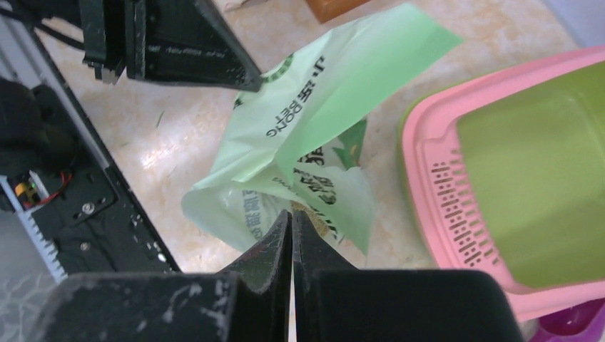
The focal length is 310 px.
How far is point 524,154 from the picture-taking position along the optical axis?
460 millimetres

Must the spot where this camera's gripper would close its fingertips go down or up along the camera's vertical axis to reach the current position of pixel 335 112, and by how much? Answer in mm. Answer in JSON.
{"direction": "up", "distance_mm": 52}

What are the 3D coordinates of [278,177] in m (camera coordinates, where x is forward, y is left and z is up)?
(0.198, 0.015, -0.003)

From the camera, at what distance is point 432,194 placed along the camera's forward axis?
344 mm

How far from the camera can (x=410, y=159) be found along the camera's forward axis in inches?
14.02

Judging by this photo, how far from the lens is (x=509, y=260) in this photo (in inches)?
17.09

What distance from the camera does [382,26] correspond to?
16.5 cm

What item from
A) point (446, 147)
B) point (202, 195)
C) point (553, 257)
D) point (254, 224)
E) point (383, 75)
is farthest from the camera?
point (553, 257)

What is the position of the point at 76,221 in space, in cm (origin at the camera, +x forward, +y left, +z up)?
(40.1, 29.7, -6.4)

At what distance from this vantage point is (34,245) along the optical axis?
39.9 centimetres

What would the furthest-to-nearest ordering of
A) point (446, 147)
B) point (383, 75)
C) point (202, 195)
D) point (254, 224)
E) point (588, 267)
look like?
point (588, 267) → point (446, 147) → point (254, 224) → point (202, 195) → point (383, 75)

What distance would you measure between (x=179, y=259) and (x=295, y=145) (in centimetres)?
31.8

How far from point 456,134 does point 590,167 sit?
10.81 inches

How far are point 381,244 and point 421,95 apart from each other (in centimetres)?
23.2

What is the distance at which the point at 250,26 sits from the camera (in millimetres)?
468

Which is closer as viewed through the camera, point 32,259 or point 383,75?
point 383,75

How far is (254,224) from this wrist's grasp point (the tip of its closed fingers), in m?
0.083

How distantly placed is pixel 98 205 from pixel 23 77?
22.0cm

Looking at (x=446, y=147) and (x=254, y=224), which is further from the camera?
(x=446, y=147)

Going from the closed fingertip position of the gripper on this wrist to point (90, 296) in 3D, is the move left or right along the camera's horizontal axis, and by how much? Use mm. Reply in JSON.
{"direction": "left", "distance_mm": 19}

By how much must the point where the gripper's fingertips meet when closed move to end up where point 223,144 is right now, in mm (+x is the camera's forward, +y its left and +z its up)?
(71, 52, 41)

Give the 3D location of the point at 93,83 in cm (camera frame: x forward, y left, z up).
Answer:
(44.1, 30.2, 13.0)

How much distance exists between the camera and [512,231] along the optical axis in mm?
441

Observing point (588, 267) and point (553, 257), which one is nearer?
point (588, 267)

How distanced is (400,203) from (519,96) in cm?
25.2

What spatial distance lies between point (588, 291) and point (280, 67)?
1.259ft

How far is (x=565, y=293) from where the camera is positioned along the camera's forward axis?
12.70 inches
